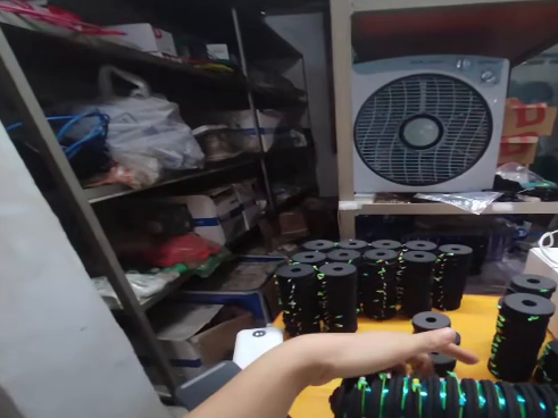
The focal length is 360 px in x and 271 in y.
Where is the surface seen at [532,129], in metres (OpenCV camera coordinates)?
(0.598, -0.254, 0.805)

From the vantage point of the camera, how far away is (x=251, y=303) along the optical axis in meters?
1.364

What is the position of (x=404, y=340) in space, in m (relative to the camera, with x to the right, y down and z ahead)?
(0.087, 0.122, 0.227)

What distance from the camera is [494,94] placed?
26.73 inches

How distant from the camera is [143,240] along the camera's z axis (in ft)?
4.195

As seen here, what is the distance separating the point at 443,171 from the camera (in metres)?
0.732

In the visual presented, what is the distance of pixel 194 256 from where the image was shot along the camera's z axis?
4.295ft

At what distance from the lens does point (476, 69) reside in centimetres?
68.1

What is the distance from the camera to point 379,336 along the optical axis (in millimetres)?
231

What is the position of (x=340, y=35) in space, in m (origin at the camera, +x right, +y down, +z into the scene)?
(0.105, -0.359, 0.636)

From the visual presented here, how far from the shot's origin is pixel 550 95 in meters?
2.561

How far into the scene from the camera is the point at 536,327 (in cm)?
33.8

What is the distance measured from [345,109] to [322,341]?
56.8cm

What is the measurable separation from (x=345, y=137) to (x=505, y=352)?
537 millimetres
